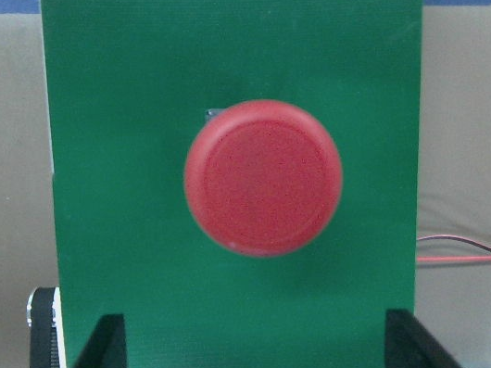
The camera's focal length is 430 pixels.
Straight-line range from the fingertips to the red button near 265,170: 6 centimeters.
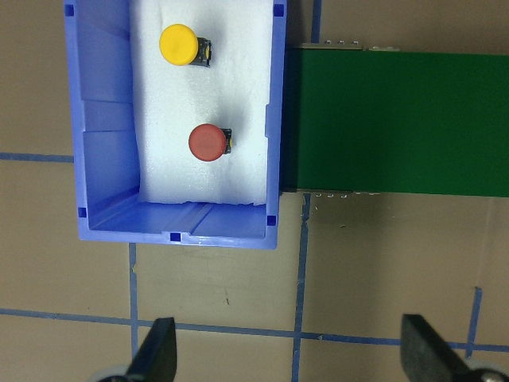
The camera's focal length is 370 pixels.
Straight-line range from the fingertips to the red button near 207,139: 25 centimeters.
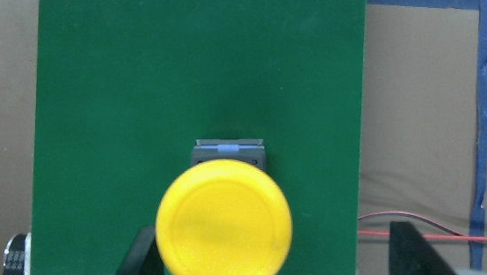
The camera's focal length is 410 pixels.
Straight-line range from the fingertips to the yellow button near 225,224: 4 centimeters.
